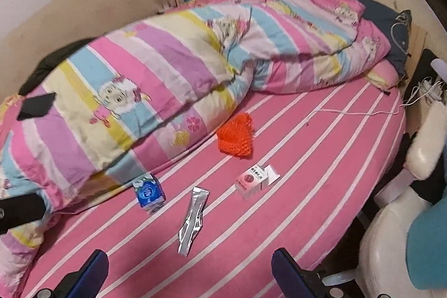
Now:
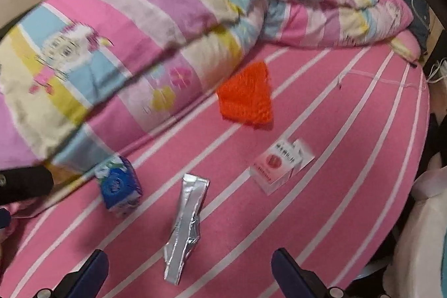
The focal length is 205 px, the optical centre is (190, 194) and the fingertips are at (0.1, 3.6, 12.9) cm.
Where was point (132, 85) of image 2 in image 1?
[162, 127]
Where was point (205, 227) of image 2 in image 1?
[205, 220]
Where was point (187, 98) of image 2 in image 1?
[197, 138]
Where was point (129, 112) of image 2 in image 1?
[160, 145]
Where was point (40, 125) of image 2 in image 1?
[98, 147]
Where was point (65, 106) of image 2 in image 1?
[118, 137]
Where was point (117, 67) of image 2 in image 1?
[153, 115]
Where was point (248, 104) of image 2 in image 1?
[236, 142]
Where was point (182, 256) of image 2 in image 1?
[190, 238]
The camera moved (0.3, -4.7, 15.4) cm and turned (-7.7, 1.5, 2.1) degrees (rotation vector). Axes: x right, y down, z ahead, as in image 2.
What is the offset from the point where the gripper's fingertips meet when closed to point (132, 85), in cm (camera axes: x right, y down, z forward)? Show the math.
Match in image 1: (162, 127)
Lens distortion: too large to triangulate
Estimated depth ≈ 24.2 cm
Right of the camera ≈ -7.8 cm
Down from the camera ≈ -14.8 cm
From the fingertips = (right, down, depth) − fingertips = (-7.8, -14.8, 24.2) − (0.1, 3.6, 12.9) = (-7.9, -18.4, 11.3) cm
Between the fingers? no
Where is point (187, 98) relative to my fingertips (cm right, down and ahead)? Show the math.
Match in image 1: (197, 138)
Lens distortion: small
With the camera's turn undone = (197, 138) rotated by (7.7, -1.5, -2.1) degrees = (189, 107)
Parallax in y = 107 − 98 = 9 px, too small to triangulate
Estimated depth ≈ 28.9 cm
Right of the camera ≈ -0.4 cm
Down from the camera ≈ -14.6 cm
From the fingertips = (right, down, depth) − fingertips = (-0.4, -14.6, 28.9) − (0.1, 3.6, 12.9) = (-0.5, -18.2, 16.0) cm
Between the fingers? no
